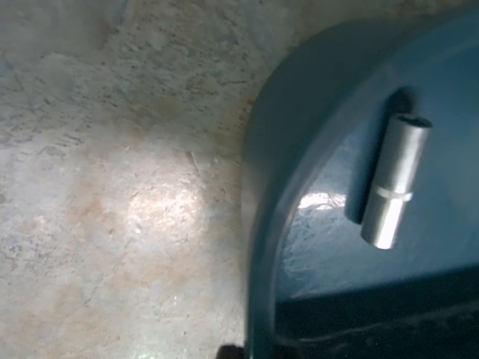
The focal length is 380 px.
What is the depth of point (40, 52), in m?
0.108
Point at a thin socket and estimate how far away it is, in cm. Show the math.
Pixel: (407, 128)
Edge pixels: (375, 246), (412, 115)
Span in the image = sqrt((412 - 375)**2 + (246 - 115)**2) = 136 px
True span ~ 5.1 cm
Depth = focal length * true span / span in the image = 380 * 5.1 / 136 = 14.2 cm
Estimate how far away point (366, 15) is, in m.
0.125
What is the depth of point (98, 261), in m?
0.138
